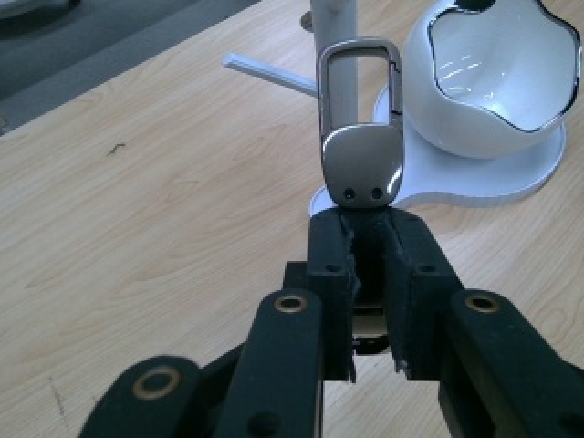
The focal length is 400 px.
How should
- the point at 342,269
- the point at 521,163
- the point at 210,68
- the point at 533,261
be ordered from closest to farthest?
1. the point at 342,269
2. the point at 533,261
3. the point at 521,163
4. the point at 210,68

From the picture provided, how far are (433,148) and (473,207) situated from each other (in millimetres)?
61

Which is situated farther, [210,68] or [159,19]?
[159,19]

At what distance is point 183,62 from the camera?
0.454 meters

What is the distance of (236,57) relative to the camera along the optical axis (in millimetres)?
188

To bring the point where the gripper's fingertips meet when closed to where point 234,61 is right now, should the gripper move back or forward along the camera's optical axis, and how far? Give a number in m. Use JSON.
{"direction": "forward", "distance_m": 0.075}

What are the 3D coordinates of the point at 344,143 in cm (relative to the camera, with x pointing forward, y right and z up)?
(11.4, 1.5, 2.2)

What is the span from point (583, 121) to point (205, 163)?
35.5 cm

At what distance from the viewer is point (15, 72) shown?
1550 millimetres

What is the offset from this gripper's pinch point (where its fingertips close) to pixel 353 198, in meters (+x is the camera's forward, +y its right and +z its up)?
(0.007, 0.000, 0.014)

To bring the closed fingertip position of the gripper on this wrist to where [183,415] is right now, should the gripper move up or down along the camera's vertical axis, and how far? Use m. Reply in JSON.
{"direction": "down", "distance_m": 0.018}

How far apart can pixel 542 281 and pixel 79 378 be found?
1.116 feet

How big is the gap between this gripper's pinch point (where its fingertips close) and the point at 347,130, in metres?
0.033

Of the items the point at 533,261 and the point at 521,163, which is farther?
the point at 521,163

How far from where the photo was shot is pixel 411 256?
8.4 centimetres

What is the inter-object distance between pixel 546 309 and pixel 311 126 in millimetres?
251

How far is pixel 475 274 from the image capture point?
288 millimetres

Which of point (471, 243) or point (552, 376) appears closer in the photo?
point (552, 376)

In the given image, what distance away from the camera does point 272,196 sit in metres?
0.346

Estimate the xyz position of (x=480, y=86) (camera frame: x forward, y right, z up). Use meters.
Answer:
(0.344, 0.171, 0.120)

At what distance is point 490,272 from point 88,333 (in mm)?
303

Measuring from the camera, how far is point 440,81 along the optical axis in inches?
13.60

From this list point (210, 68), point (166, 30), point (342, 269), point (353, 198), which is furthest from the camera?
point (166, 30)

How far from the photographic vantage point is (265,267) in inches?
12.32

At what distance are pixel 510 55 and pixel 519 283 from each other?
0.637ft

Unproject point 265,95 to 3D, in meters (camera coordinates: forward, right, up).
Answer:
(0.412, -0.026, 0.127)

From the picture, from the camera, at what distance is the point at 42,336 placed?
30.7 centimetres
